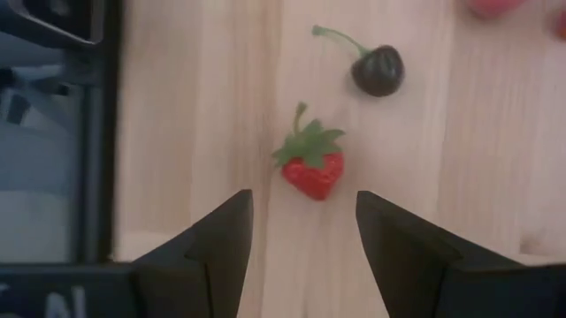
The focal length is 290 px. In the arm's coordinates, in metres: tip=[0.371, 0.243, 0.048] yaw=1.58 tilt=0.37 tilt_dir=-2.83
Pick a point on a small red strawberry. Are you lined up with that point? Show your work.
Small red strawberry: at (309, 157)
Going straight down, the gripper lands at: (311, 194)
Error right in the picture ≈ -0.001 m
Error up in the picture ≈ 0.018 m
Picture right, in the arm's axes = (cos(yaw), sin(yaw)) = (cos(1.58), sin(1.58)) = (-0.009, 1.000)
Picture up, in the arm's axes = (-sin(yaw), cos(yaw)) = (-1.000, -0.009)
Move = error right × picture right + error up × picture up = -0.001 × (-0.009, 1.000) + 0.018 × (-1.000, -0.009) = (-0.018, -0.001) m
Goal = tip + move = (0.371, 0.243) + (-0.018, -0.001) = (0.353, 0.242) m
Distance to move = √((-0.018)² + (-0.001)²) = 0.018 m
Lined up (within 0.02 m)? 0.018 < 0.02, so yes
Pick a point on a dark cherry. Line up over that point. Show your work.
Dark cherry: at (378, 69)
Going straight down, the gripper lands at: (311, 194)
Error right in the picture ≈ 0.033 m
Error up in the picture ≈ 0.062 m
Picture right, in the arm's axes = (cos(yaw), sin(yaw)) = (cos(1.58), sin(1.58)) = (-0.009, 1.000)
Picture up, in the arm's axes = (-sin(yaw), cos(yaw)) = (-1.000, -0.009)
Move = error right × picture right + error up × picture up = 0.033 × (-0.009, 1.000) + 0.062 × (-1.000, -0.009) = (-0.062, 0.032) m
Goal = tip + move = (0.371, 0.243) + (-0.062, 0.032) = (0.309, 0.275) m
Distance to move = √((-0.062)² + 0.032²) = 0.070 m
Already lined up (within 0.02 m)? 0.070 ≥ 0.02, so no
